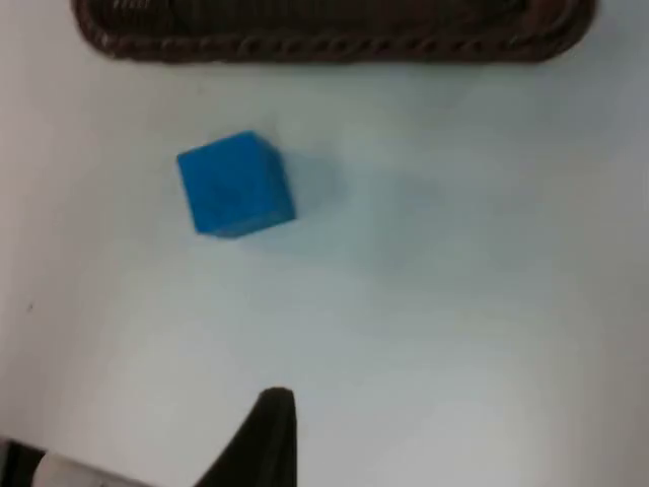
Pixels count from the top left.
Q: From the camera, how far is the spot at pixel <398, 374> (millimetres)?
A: I'd estimate 368 mm.
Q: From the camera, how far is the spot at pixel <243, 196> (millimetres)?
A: I'd estimate 346 mm.
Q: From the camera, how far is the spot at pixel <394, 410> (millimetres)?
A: I'd estimate 367 mm.
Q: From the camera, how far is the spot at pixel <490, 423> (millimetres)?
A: I'd estimate 353 mm.
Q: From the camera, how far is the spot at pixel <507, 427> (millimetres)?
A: I'd estimate 350 mm.
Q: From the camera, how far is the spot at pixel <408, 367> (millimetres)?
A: I'd estimate 366 mm.
